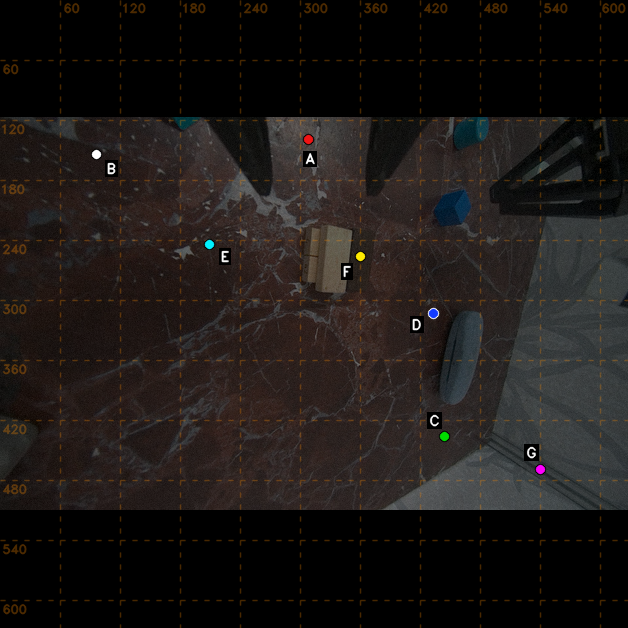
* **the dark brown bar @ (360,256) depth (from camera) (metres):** 0.232
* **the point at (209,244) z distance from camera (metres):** 0.188
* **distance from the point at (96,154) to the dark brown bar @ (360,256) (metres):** 0.213
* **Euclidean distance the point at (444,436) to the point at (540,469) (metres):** 0.329
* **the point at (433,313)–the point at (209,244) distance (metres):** 0.332
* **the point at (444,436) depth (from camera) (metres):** 0.465
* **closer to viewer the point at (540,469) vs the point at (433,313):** point at (433,313)
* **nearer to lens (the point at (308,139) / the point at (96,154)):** point at (96,154)
